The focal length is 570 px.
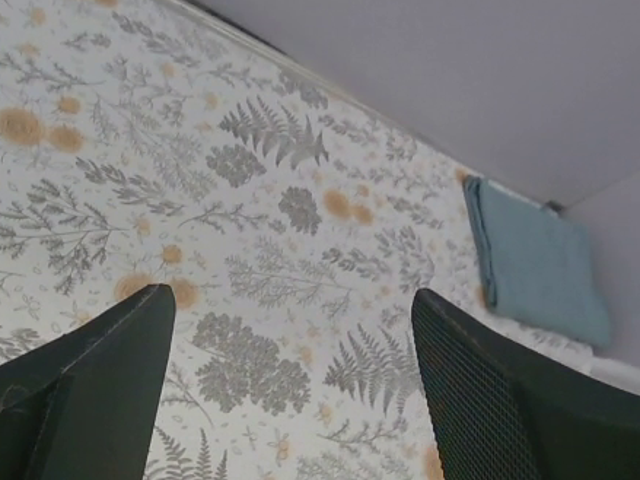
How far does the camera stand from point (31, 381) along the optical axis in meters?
0.08

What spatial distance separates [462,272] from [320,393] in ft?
1.05

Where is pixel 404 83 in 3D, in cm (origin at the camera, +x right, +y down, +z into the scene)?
(12.1, -22.4, 82.2)

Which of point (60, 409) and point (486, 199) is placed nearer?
point (60, 409)

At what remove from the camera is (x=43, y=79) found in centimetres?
52.2

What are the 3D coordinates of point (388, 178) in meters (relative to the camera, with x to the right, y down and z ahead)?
(0.093, -0.083, 0.782)

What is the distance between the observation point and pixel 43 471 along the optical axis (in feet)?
0.24

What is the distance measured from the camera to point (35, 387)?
8.0 cm

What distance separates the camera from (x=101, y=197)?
507mm

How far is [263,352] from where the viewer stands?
1.782 ft

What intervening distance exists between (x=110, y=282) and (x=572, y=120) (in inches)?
28.45

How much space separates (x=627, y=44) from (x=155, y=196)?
25.01 inches

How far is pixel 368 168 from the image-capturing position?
764 mm

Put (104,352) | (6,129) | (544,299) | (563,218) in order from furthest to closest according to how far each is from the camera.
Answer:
1. (563,218)
2. (544,299)
3. (6,129)
4. (104,352)

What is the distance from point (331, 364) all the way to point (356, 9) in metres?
0.44

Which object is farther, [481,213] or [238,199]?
[481,213]

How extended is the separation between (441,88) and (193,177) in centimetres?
41.9

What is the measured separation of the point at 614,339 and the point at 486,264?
0.29 metres

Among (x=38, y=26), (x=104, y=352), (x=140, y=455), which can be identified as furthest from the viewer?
(x=38, y=26)

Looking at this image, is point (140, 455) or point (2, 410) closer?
point (2, 410)

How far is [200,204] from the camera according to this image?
572 millimetres

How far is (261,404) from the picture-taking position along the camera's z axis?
0.52 m

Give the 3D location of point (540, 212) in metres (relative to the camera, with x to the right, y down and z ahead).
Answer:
(0.361, -0.046, 0.953)
